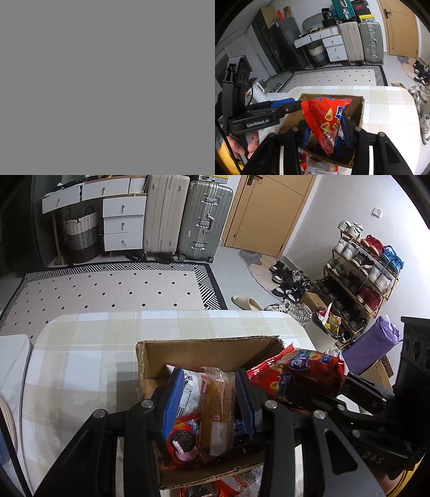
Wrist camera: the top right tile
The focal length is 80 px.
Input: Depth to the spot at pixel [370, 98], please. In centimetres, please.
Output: 30.8 centimetres
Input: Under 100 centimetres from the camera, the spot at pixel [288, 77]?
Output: nope
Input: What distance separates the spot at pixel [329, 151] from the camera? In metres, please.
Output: 0.099 metres
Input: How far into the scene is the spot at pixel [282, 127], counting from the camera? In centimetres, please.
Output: 20.4 centimetres
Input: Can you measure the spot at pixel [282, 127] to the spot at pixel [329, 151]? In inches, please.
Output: 6.7 inches
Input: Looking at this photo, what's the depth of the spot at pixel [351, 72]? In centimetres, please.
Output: 140.7 centimetres
